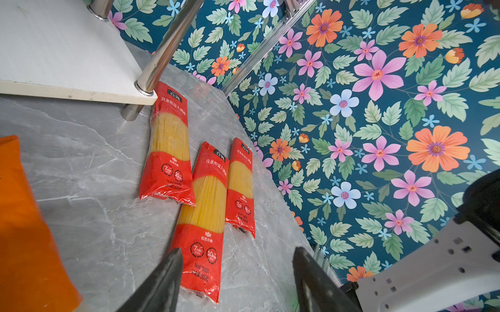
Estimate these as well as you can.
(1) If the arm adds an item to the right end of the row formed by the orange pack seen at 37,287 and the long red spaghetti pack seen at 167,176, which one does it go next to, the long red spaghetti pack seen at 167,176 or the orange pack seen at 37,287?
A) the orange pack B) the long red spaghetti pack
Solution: B
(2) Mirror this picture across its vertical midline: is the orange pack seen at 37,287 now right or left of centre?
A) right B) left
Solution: A
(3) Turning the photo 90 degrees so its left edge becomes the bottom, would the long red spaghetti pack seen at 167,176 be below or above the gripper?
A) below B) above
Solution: A
